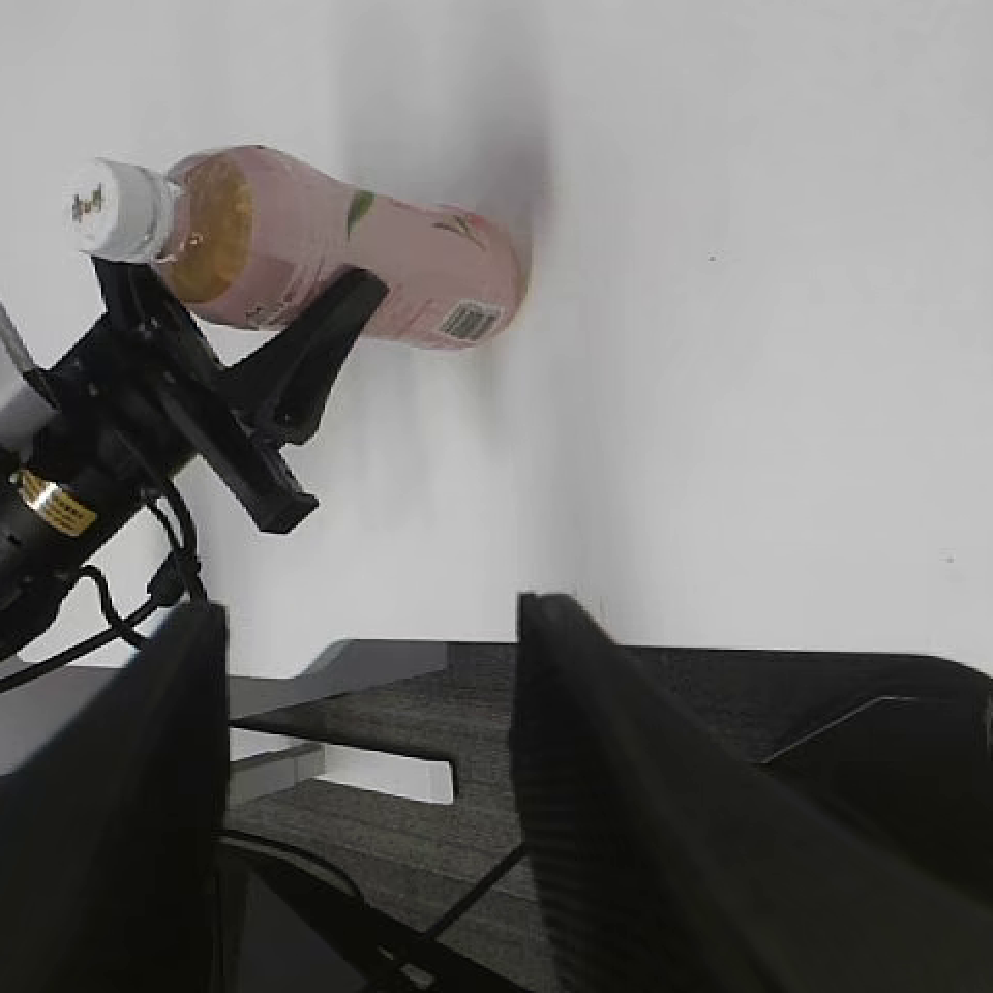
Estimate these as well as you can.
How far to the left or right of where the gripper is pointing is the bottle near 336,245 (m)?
left: 0.008

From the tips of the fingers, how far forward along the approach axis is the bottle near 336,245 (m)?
0.271

